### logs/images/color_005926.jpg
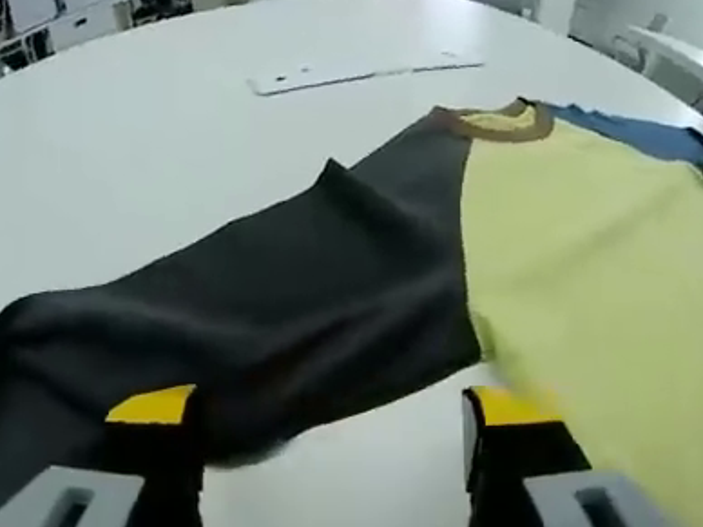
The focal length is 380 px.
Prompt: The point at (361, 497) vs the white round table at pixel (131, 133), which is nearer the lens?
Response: For the point at (361, 497) versus the white round table at pixel (131, 133), closer to the camera is the point at (361, 497).

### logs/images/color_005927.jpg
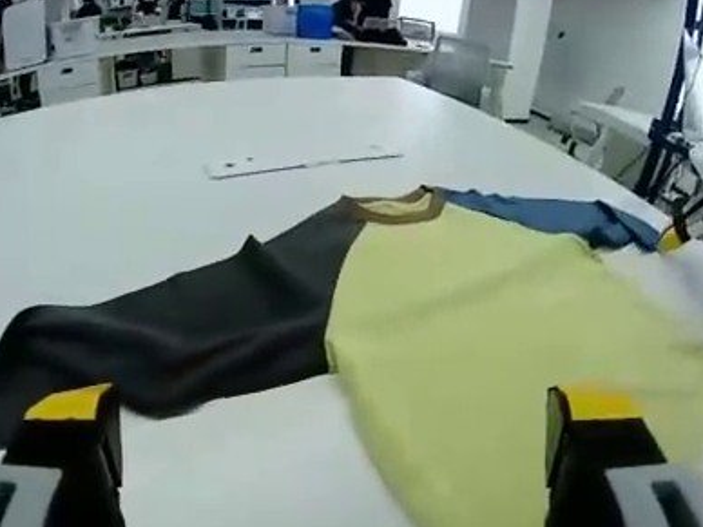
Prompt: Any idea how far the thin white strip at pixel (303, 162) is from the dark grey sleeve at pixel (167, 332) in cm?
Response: The thin white strip at pixel (303, 162) and the dark grey sleeve at pixel (167, 332) sit about 32.6 centimeters from each other.

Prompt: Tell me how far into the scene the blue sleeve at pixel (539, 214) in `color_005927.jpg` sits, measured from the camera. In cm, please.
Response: The depth at the blue sleeve at pixel (539, 214) in `color_005927.jpg` is 45.9 centimeters.

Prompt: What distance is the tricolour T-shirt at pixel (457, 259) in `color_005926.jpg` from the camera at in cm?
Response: The depth of the tricolour T-shirt at pixel (457, 259) in `color_005926.jpg` is 18.9 centimeters.

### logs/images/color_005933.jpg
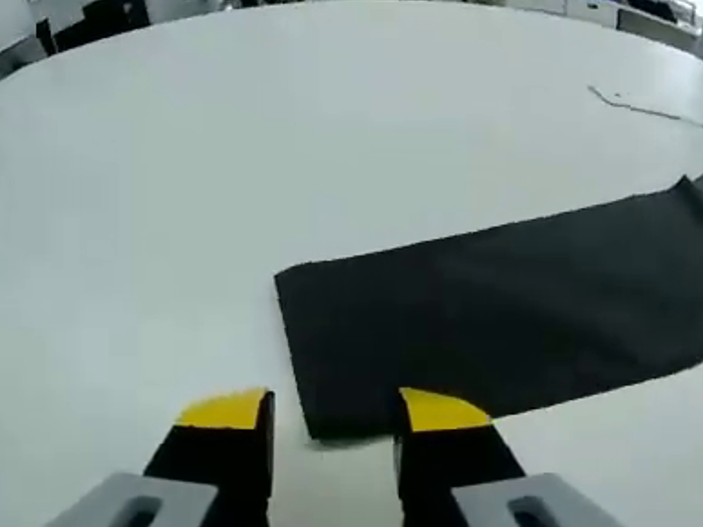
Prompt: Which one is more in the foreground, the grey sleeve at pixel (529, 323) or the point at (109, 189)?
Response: Of the grey sleeve at pixel (529, 323) and the point at (109, 189), the shallower in depth is the grey sleeve at pixel (529, 323).

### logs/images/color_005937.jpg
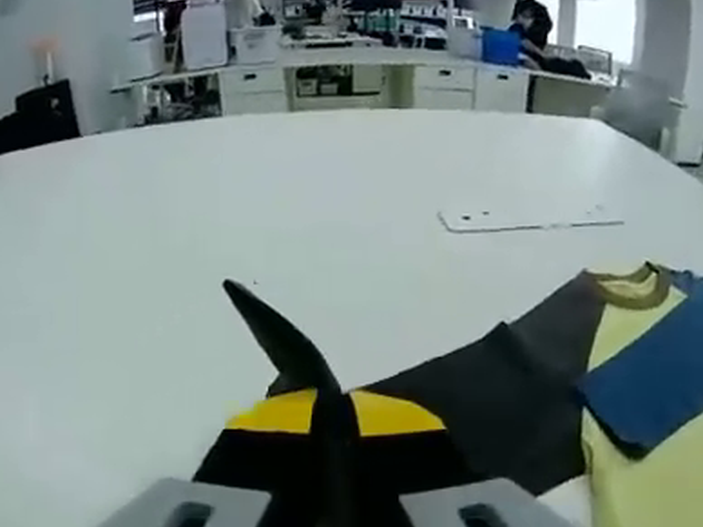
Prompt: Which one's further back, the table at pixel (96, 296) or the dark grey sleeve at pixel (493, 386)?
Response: Comparing the table at pixel (96, 296) with the dark grey sleeve at pixel (493, 386), the object at greater depth is the table.

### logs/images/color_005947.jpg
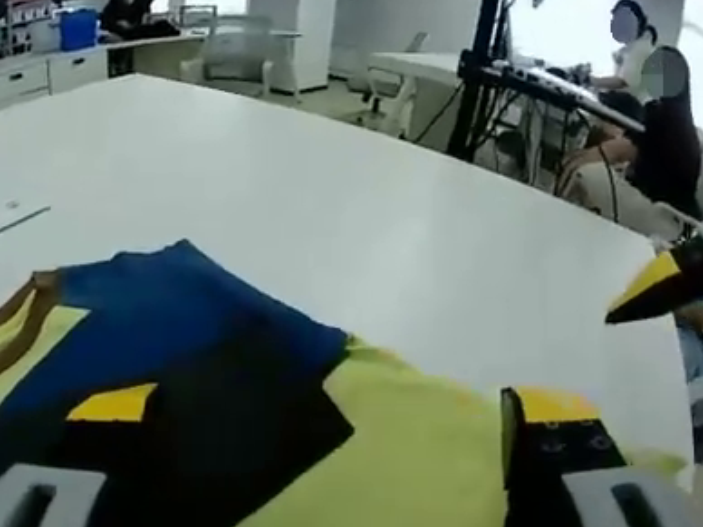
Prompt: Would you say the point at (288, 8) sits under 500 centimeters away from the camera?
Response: Yes

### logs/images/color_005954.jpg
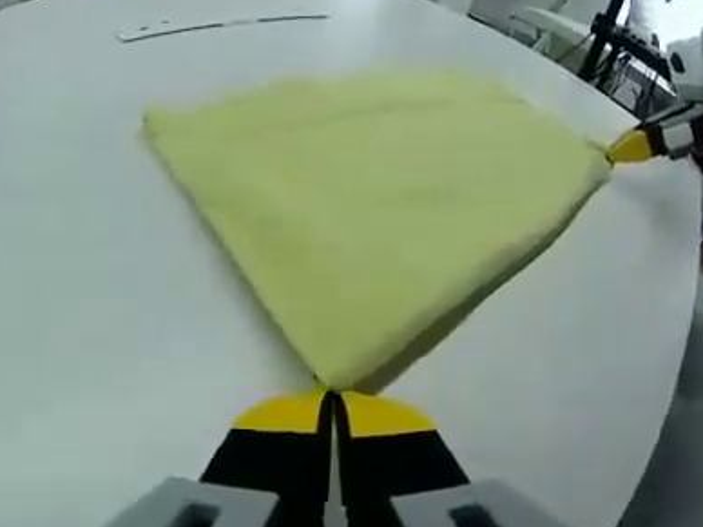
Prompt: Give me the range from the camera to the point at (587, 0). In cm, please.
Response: The camera is separated from the point at (587, 0) by 313.3 centimeters.

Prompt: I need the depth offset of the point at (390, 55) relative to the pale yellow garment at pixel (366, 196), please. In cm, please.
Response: Relative to the camera, the point at (390, 55) is deeper than the pale yellow garment at pixel (366, 196) by 18.9 centimeters.

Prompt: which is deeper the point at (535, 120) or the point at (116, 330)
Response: Between the point at (535, 120) and the point at (116, 330), the object deeper in the scene is the point at (535, 120).

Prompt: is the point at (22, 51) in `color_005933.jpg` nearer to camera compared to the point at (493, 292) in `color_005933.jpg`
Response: No

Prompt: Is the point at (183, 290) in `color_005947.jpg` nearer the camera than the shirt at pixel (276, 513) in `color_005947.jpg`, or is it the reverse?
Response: Of the two, the point at (183, 290) in `color_005947.jpg` and the shirt at pixel (276, 513) in `color_005947.jpg`, the one nearest the camera is the shirt at pixel (276, 513) in `color_005947.jpg`.

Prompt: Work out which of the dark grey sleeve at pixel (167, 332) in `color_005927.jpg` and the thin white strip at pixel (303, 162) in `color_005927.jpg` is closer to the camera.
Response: In the comparison between the dark grey sleeve at pixel (167, 332) in `color_005927.jpg` and the thin white strip at pixel (303, 162) in `color_005927.jpg`, the closer to the camera is the dark grey sleeve.

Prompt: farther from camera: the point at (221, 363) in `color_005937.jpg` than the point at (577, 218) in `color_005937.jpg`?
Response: No

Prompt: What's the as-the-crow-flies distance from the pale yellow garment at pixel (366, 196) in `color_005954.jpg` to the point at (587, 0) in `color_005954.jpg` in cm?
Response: From the pale yellow garment at pixel (366, 196) in `color_005954.jpg` to the point at (587, 0) in `color_005954.jpg` it is 511.7 centimeters.

